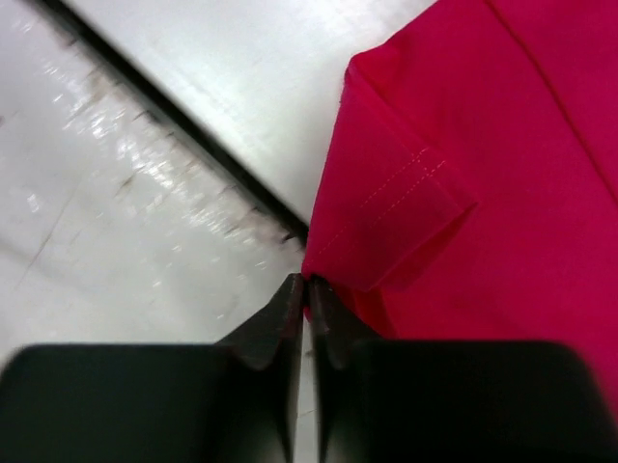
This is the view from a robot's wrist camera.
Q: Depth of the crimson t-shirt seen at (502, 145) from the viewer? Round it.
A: It's 0.14 metres away.
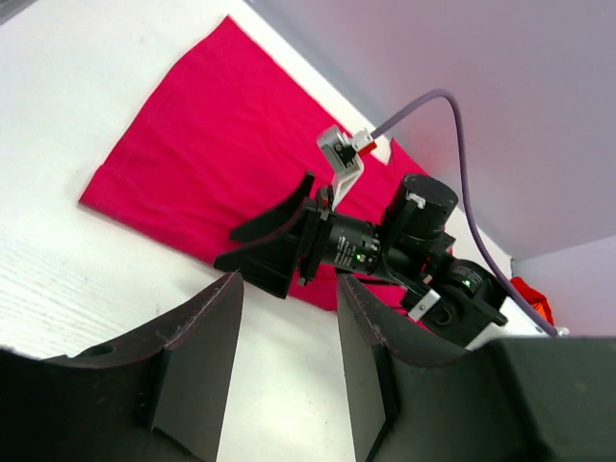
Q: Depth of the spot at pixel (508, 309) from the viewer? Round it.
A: It's 0.34 metres away.
